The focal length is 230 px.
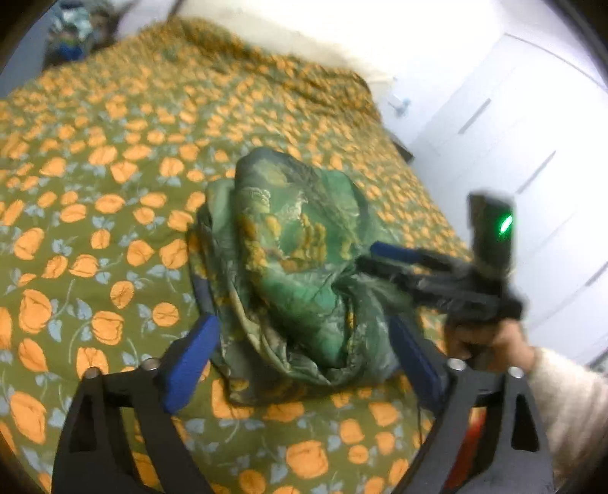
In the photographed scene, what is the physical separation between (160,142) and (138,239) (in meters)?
0.202

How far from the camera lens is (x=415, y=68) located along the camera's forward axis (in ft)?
4.184

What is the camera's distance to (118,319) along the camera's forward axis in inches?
6.10

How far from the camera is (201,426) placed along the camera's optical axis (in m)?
0.142

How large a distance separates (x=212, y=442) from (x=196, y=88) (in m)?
0.774

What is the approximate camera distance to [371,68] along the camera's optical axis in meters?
1.245

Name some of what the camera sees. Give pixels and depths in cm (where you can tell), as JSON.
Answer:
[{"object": "green garment", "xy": [293, 266], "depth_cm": 16.0}, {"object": "orange-flowered bedspread", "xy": [95, 160]}]

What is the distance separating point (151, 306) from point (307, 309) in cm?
14.8

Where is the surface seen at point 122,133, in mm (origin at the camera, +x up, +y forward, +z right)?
(201, 267, -301)

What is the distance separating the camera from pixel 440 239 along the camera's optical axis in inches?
25.89

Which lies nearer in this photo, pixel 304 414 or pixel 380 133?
pixel 304 414

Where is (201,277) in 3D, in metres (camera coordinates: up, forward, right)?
(-0.024, 0.207, -0.094)

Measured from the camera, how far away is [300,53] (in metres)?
1.125

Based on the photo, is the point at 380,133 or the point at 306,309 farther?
the point at 380,133

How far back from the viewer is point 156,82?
430 mm

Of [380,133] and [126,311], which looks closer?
[126,311]

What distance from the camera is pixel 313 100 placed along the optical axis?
105.7cm

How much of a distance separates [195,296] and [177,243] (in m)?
0.067
